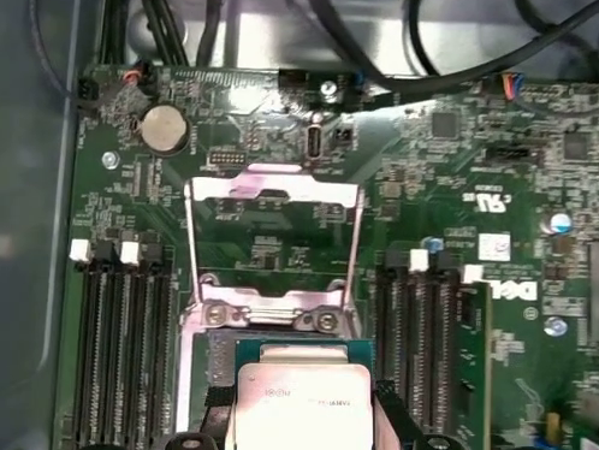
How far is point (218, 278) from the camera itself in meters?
0.204

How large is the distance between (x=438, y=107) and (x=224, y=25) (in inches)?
4.26

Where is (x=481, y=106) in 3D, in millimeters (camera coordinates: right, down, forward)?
(80, -52, 212)

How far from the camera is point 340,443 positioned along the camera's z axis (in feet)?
0.495

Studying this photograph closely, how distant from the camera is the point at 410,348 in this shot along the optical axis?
20.2 centimetres

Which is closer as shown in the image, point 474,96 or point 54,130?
point 54,130

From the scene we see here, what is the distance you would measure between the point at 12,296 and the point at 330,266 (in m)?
0.123

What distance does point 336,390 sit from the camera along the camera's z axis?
0.499ft

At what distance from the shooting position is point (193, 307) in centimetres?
20.0

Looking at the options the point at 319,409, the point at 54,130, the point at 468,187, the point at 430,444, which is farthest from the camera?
the point at 468,187

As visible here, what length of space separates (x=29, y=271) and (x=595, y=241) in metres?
0.233

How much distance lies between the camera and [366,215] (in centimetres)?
20.8

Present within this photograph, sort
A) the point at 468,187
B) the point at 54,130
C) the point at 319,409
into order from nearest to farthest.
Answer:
the point at 319,409
the point at 54,130
the point at 468,187

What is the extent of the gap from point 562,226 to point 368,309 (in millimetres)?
87

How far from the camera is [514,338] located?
20.7 cm

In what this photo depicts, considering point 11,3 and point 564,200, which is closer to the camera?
point 11,3

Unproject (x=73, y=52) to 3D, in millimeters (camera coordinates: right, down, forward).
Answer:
(-98, -75, 200)

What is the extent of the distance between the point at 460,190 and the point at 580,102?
67mm

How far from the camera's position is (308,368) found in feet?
0.500

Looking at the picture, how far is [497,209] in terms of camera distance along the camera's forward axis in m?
0.209

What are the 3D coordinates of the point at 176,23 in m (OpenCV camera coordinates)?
(-0.059, -0.096, 0.222)
